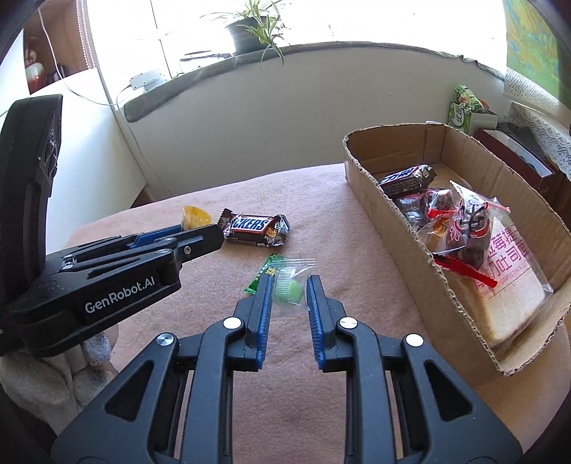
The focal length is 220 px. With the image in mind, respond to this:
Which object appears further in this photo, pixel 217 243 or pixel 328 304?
pixel 217 243

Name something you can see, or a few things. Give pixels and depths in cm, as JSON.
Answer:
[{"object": "dark chocolate bar", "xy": [406, 180], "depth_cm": 17.1}, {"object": "green sweet", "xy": [291, 288], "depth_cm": 10.8}]

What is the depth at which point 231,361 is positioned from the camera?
64mm

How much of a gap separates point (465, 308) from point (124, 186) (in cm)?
85.0

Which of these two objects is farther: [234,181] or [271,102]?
[234,181]

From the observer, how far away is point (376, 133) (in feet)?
0.73

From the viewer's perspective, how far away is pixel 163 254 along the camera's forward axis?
80mm

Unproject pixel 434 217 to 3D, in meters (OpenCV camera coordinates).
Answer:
(0.113, -0.006, 0.141)

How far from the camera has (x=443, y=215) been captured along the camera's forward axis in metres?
0.14

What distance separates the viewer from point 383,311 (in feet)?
0.47

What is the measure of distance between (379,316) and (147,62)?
1.28 meters

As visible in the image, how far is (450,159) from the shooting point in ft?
0.75

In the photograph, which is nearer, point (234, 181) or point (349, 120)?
point (349, 120)

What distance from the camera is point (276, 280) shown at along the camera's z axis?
0.11 metres

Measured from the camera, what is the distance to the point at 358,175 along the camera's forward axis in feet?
0.60

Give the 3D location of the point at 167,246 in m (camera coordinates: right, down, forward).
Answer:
(-0.061, 0.011, 0.101)

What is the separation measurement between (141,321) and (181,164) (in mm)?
627

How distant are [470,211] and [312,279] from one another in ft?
0.34
